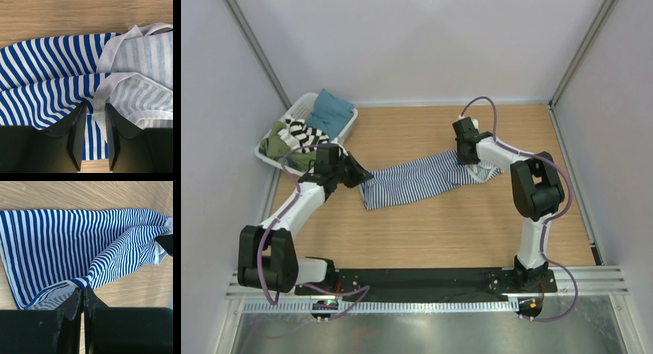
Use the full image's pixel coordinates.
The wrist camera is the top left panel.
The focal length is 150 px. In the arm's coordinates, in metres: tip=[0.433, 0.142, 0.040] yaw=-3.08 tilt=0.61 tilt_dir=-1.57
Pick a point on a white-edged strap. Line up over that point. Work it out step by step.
White-edged strap: pixel (95, 107)
Going straight down, the gripper lands at: (94, 106)
Error right in the picture ≈ 0.000 m
Error up in the picture ≈ 0.000 m
Picture right, in the arm's axes = (cos(yaw), sin(yaw)) = (cos(-3.08), sin(-3.08)) = (-0.998, -0.062)
Picture up, in the arm's axes = (-sin(yaw), cos(yaw)) = (0.062, -0.998)
Move = error right × picture right + error up × picture up = 0.000 × (-0.998, -0.062) + 0.000 × (0.062, -0.998) = (0.000, 0.000) m
Target = tip + move = (0.433, 0.142) + (0.000, 0.000) = (0.433, 0.142) m
Distance to move = √(0.000² + 0.000²) = 0.000 m
Lined up already (within 0.02 m)? 0.000 < 0.02, so yes
